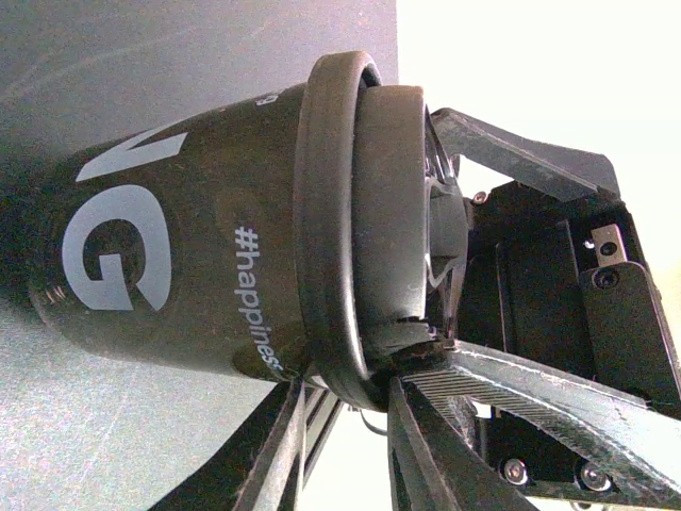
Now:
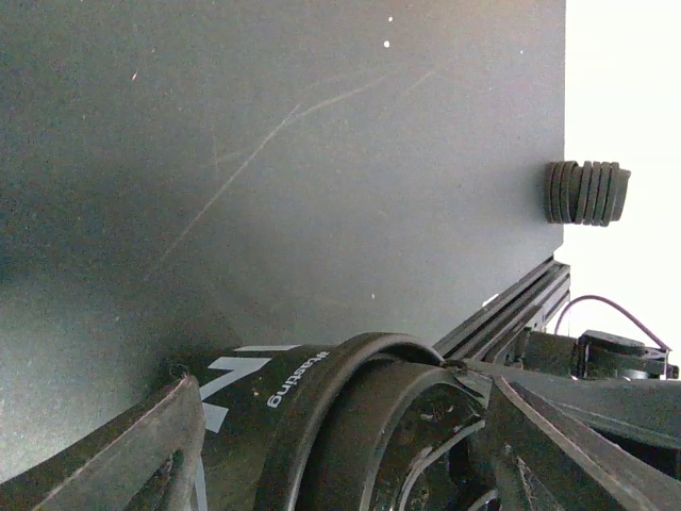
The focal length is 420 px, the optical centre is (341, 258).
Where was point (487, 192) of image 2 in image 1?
hidden
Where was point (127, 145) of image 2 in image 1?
out of view
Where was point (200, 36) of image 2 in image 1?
out of view
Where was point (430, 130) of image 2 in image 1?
hidden
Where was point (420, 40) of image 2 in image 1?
out of view
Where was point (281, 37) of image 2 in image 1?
out of view
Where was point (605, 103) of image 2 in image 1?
[432, 82]
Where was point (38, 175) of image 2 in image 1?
out of view
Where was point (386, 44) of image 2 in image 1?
out of view
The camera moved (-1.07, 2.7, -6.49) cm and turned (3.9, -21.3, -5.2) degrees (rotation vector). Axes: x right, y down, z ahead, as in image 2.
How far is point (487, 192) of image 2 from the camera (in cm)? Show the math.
In image 1: hidden, so can't triangulate
Depth ≈ 41.8 cm
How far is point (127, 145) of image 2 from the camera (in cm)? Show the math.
In image 1: out of view, so can't triangulate
Depth ≈ 15.0 cm
